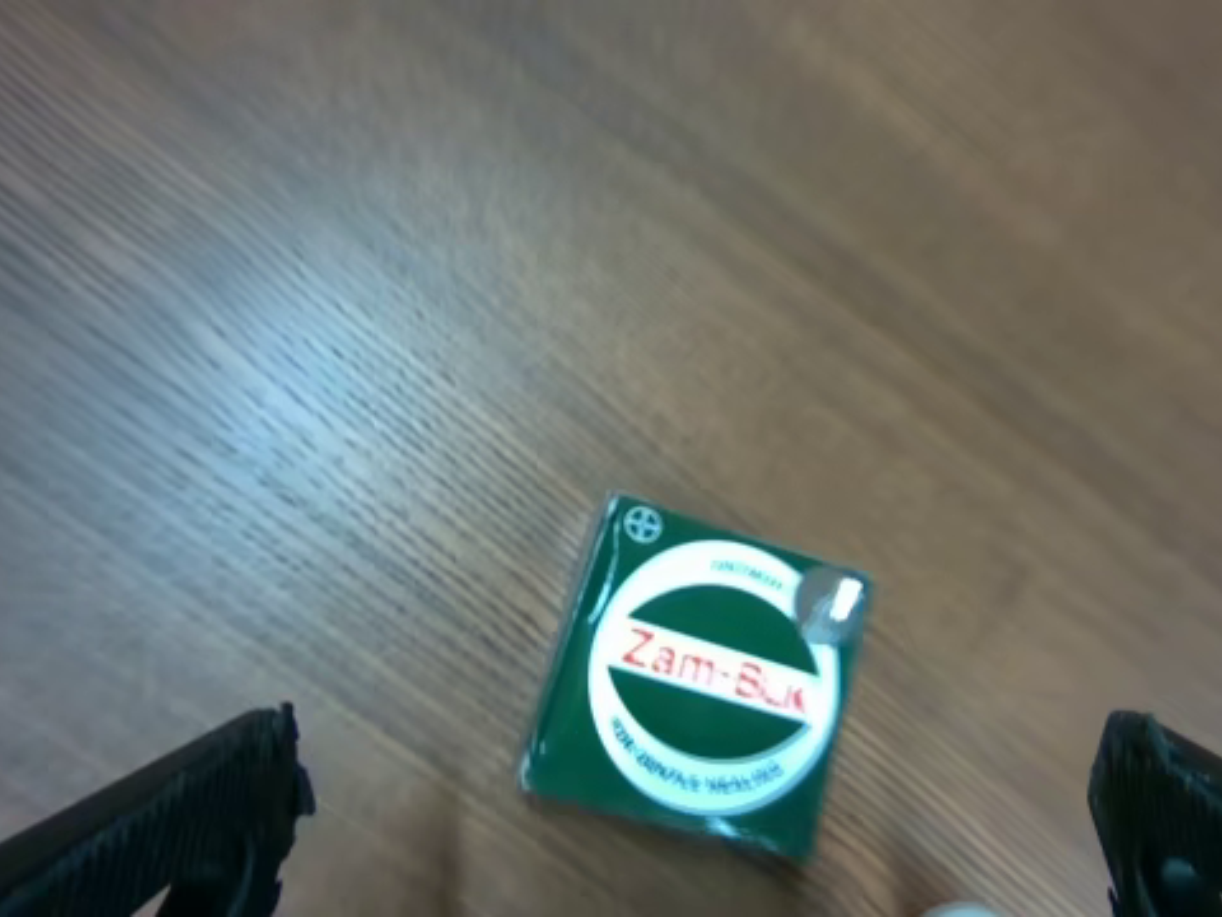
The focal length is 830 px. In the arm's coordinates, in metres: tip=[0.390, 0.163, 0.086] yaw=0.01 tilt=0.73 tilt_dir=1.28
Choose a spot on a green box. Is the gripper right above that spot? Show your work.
Green box: pixel (714, 625)
Going straight down, the gripper lands at: (604, 713)
Gap right in the picture ≈ 0.022 m
Gap up in the picture ≈ 0.017 m
Picture right, in the arm's axes = (cos(yaw), sin(yaw)) = (cos(0.01), sin(0.01)) = (1.000, 0.010)
Picture up, in the arm's axes = (-sin(yaw), cos(yaw)) = (-0.010, 1.000)
Move = gap right × picture right + gap up × picture up = 0.022 × (1.000, 0.010) + 0.017 × (-0.010, 1.000) = (0.022, 0.017) m
Target = tip + move = (0.390, 0.163) + (0.022, 0.017) = (0.412, 0.180) m
Length of the move = √(0.022² + 0.017²) = 0.028 m
Lined up (within 0.02 m)? 0.028 ≥ 0.02, so no
